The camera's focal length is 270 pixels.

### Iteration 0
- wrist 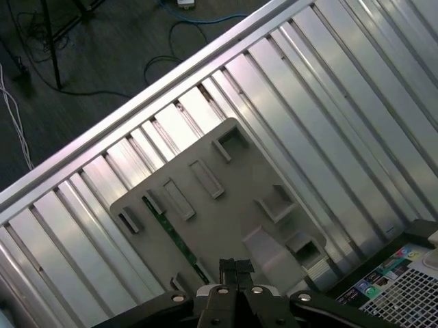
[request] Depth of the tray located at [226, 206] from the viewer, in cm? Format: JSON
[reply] {"answer_cm": 35.9}
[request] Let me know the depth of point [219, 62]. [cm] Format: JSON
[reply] {"answer_cm": 37.4}
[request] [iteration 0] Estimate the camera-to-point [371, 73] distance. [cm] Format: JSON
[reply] {"answer_cm": 38.0}
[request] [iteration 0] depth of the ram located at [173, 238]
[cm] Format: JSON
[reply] {"answer_cm": 33.0}

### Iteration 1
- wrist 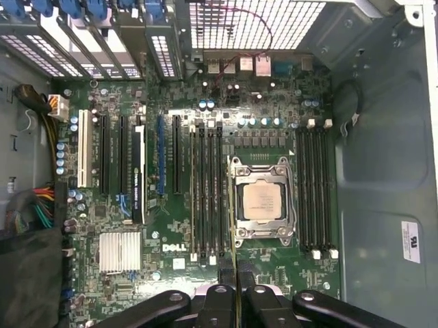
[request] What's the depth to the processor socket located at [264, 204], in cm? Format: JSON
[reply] {"answer_cm": 30.8}
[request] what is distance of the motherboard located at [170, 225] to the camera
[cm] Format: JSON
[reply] {"answer_cm": 30.8}

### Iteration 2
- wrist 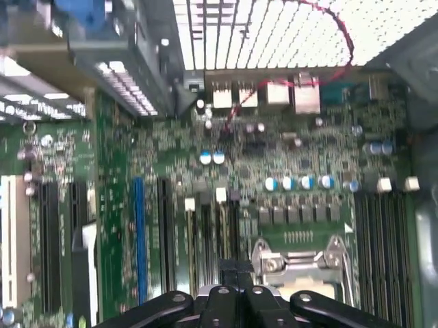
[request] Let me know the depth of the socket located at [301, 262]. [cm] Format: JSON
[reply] {"answer_cm": 19.4}
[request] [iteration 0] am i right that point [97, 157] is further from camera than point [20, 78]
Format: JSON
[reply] {"answer": false}
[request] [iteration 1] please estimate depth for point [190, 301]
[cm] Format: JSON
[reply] {"answer_cm": 10.7}
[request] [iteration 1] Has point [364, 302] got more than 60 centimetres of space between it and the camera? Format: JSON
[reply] {"answer": false}
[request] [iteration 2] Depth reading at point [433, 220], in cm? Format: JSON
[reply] {"answer_cm": 19.5}
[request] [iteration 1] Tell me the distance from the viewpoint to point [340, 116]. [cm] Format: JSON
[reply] {"answer_cm": 31.2}
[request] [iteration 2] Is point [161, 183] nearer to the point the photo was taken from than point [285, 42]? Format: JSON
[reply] {"answer": false}
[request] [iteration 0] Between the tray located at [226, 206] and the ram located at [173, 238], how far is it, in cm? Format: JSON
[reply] {"answer_cm": 8.0}
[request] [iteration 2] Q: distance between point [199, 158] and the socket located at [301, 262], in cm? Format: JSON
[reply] {"answer_cm": 10.5}
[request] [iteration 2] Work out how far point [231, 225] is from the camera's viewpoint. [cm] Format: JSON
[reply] {"answer_cm": 19.6}
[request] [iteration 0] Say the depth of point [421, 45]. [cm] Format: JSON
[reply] {"answer_cm": 38.1}
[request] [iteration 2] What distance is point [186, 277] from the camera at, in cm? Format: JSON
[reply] {"answer_cm": 19.3}
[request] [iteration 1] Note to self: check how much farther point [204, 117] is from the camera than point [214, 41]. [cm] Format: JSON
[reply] {"answer_cm": 4.6}
